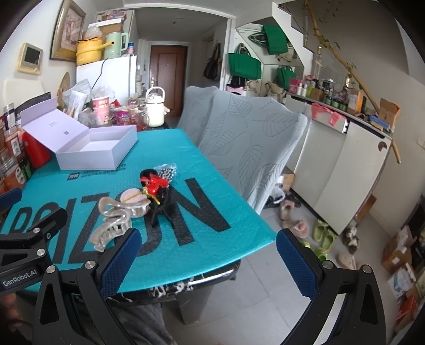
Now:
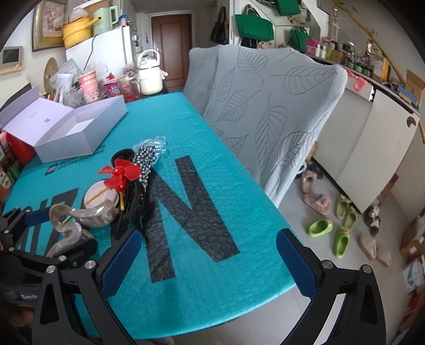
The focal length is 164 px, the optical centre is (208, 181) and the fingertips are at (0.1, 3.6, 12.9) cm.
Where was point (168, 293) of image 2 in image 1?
[191, 250]
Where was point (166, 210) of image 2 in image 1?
[184, 208]
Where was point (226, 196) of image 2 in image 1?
[221, 201]
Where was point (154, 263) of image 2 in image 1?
[180, 235]
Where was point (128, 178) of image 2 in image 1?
[162, 186]
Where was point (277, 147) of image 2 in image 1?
[255, 175]
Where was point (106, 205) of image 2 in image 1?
[145, 202]
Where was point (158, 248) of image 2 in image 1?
[182, 227]
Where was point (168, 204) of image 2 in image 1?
[184, 205]
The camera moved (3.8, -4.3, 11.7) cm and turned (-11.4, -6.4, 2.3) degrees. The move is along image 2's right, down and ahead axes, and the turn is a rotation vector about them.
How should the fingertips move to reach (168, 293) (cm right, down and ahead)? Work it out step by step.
Match in image 1: (191, 250)
Lens distortion: too large to triangulate
Depth by eye: about 11.3 cm
Right of the camera: about -3.5 cm
Down from the camera: about 9.6 cm
Offset = (right, down, depth) - fingertips = (-3.5, 9.6, 11.3) - (0.1, 3.6, 12.9) = (-3.6, 6.0, -1.6) cm
Would the fingertips close on that exact spot? no
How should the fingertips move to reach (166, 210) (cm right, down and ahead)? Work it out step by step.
Match in image 1: (184, 208)
Lens distortion: small
Without the rotation = (184, 208) rotated by (11.4, 6.4, -2.3) degrees = (203, 176)
Disparity in x = 203 - 166 = 37 px
Pixels from centre = 203 - 208 = -5 px
Depth = (focal length * move right - pixels from centre * move ahead) / disparity = (164 * 3.8 - (-5) * 11.7) / 37 = (623.2 - (-58.5)) / 37 = 681.7 / 37 = 18.4 cm
Right of the camera: about -4.9 cm
Down from the camera: about 3.4 cm
Offset = (right, down, depth) - fingertips = (-4.9, 3.4, 18.4) - (0.1, 3.6, 12.9) = (-5.0, -0.2, 5.5) cm
Would the fingertips close on that exact spot? no
